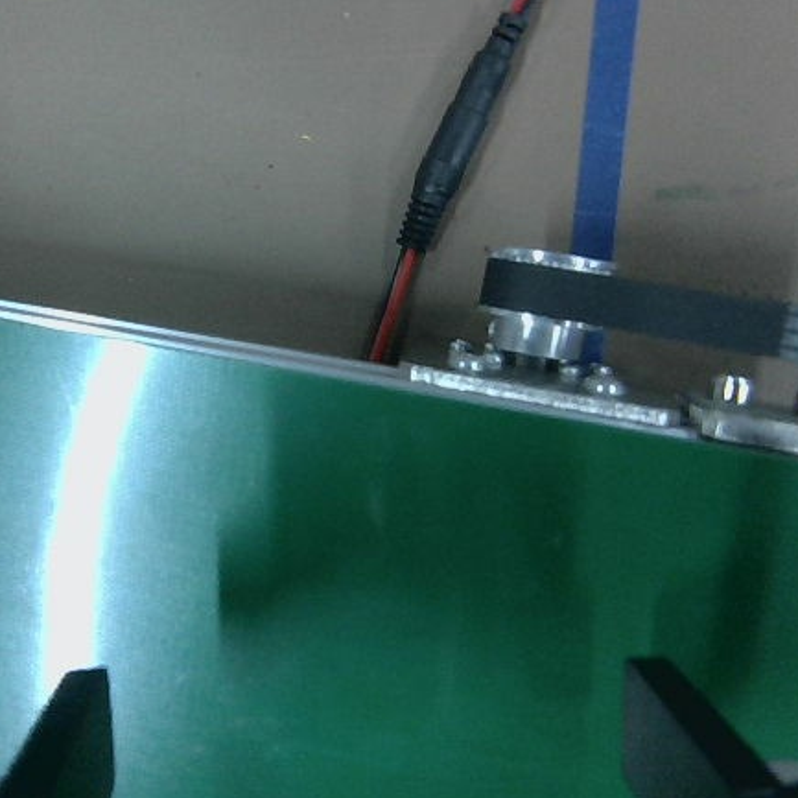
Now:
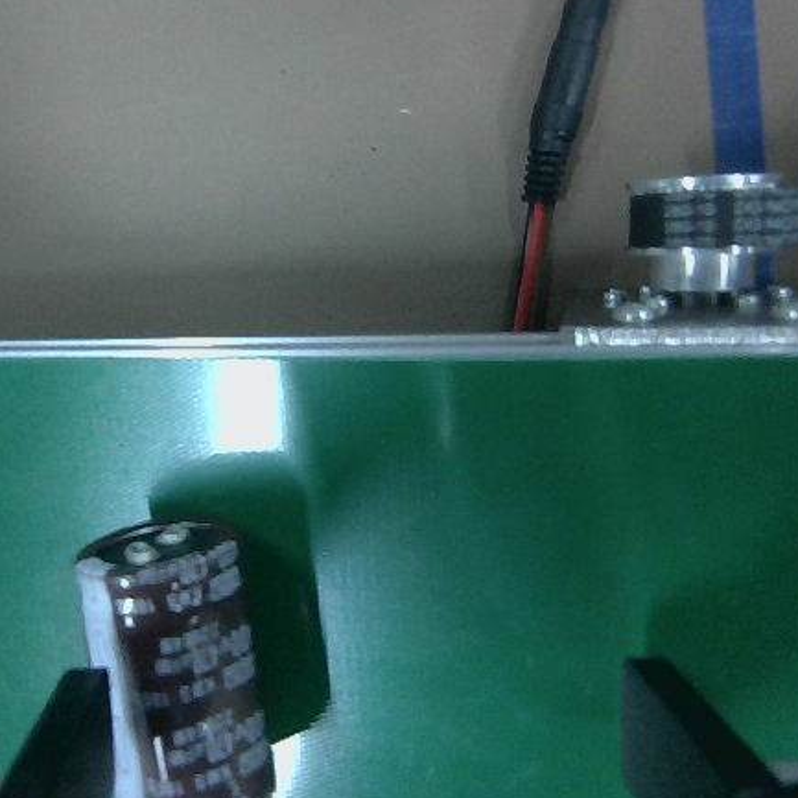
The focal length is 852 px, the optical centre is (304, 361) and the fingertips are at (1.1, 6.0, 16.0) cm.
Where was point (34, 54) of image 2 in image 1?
out of view
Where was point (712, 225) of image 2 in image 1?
[552, 298]
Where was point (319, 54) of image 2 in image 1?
[236, 66]
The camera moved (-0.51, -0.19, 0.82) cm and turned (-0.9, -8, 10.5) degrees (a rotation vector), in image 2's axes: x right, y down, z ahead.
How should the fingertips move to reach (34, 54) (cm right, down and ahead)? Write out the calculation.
Match in image 1: out of view, so can't triangulate
Estimated depth: about 24.1 cm
Right of the camera = (x - centre x) * depth / focal length = (34 - 304) * 24.1 / 852 = -7.6 cm
Down from the camera = (y - centre y) * depth / focal length = (54 - 361) * 24.1 / 852 = -8.7 cm
From the fingertips = (right, down, depth) - fingertips = (-7.6, -8.7, 24.1) - (1.1, 6.0, 16.0) = (-8.7, -14.7, 8.1) cm
Would closing now pinch that exact spot? no
